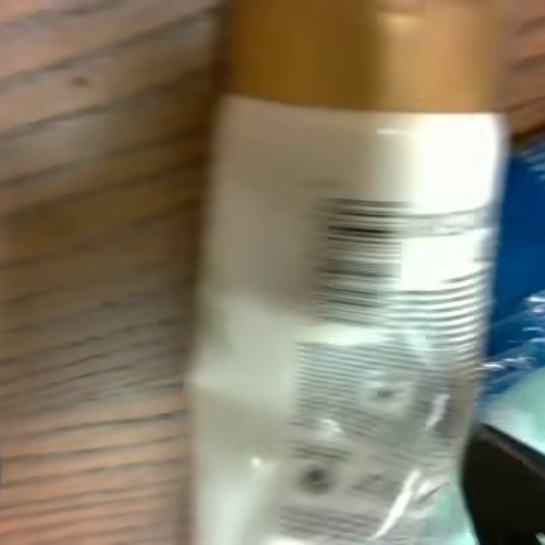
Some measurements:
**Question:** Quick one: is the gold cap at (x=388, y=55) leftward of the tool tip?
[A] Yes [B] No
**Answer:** B

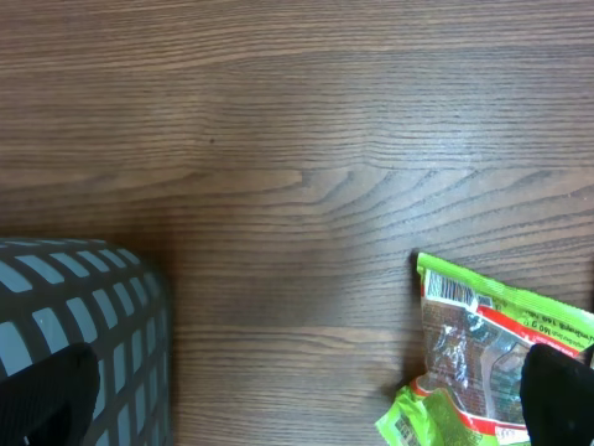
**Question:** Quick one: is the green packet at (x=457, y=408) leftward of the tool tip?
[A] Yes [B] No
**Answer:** B

